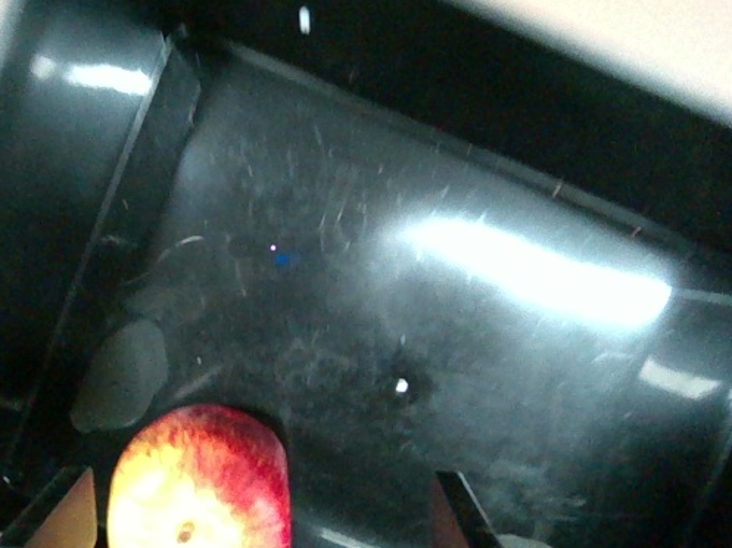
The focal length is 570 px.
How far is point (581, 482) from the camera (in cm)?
25.7
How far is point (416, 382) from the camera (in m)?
0.253
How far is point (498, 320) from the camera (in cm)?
25.1
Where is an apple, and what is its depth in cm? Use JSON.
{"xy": [201, 510], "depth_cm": 18.6}
